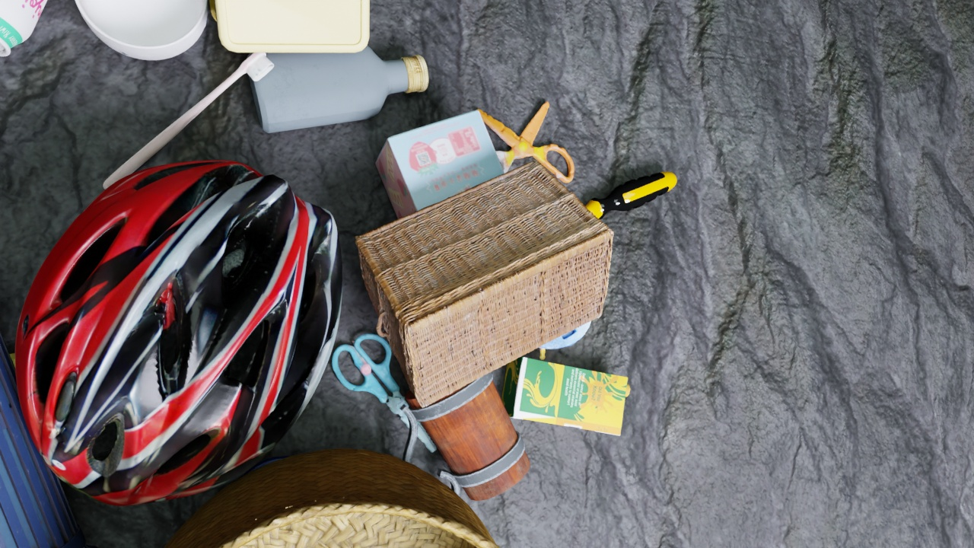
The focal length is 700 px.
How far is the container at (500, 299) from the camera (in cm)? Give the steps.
Opposite edges: (377, 333), (601, 220)
True span across the view ≈ 21.3 cm
Span in pixels = √((601 − 377)² + (333 − 220)²) = 251 px
Distance = focal length × true span ÷ span in pixels = 700 × 21.3 ÷ 251 = 59.4 cm
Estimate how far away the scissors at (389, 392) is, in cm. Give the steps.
Opposite edges: (376, 334), (430, 451)
True span across the view ≈ 12.2 cm
Span in pixels = √((430 − 376)² + (451 − 334)²) = 129 px
Distance = focal length × true span ÷ span in pixels = 700 × 12.2 ÷ 129 = 66.2 cm
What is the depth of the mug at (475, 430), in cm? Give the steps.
Opposite edges: (452, 394), (499, 494)
True span across the view ≈ 10.1 cm
Span in pixels = √((499 − 452)² + (494 − 394)²) = 110 px
Distance = focal length × true span ÷ span in pixels = 700 × 10.1 ÷ 110 = 64.3 cm
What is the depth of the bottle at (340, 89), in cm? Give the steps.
Opposite edges: (254, 96), (428, 71)
True span across the view ≈ 16.5 cm
Span in pixels = √((428 − 254)² + (96 − 71)²) = 176 px
Distance = focal length × true span ÷ span in pixels = 700 × 16.5 ÷ 176 = 65.6 cm
